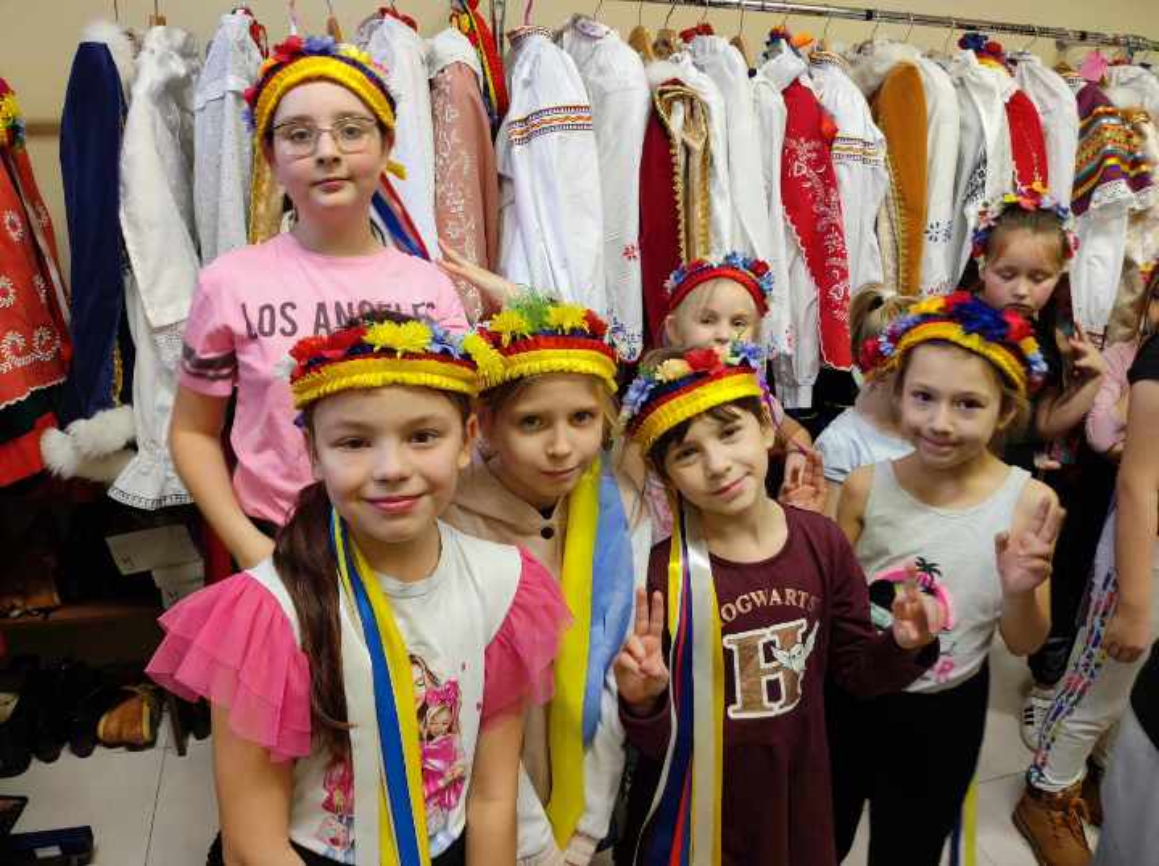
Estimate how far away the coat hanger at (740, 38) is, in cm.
220.9
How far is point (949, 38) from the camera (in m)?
2.846
